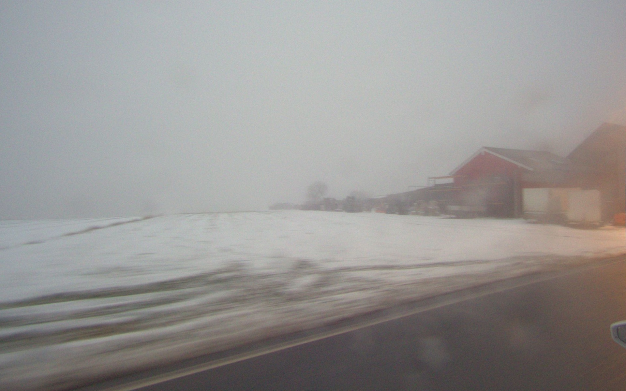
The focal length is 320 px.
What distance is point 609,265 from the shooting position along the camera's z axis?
774 cm

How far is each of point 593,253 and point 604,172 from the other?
1634 inches

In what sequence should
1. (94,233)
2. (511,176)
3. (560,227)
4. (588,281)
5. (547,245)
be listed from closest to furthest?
(588,281)
(547,245)
(94,233)
(560,227)
(511,176)

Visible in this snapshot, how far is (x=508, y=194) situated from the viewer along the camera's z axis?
31.6 meters

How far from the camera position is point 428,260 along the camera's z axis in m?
8.44

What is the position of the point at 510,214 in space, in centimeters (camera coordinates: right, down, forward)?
(1873, 153, 3086)

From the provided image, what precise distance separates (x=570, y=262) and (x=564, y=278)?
7.45 feet

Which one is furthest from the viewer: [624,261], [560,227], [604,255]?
[560,227]

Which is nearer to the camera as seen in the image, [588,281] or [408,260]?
[588,281]

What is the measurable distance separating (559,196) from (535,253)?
1963cm

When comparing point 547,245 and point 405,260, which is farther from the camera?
point 547,245

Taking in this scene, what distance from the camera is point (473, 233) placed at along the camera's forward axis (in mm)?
15091

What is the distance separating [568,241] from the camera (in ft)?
40.1

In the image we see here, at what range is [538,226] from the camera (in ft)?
62.2

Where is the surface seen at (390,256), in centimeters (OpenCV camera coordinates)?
(209, 157, 895)

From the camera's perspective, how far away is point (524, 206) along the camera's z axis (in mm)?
24885

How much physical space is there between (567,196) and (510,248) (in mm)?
15546

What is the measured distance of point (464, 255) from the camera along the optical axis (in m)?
8.56

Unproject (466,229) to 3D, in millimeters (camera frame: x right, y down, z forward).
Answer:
(8041, 1625, 17122)

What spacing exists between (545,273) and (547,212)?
20792mm

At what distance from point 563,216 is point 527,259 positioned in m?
17.6

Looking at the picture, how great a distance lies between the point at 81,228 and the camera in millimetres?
17812

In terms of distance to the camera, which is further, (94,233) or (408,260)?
(94,233)
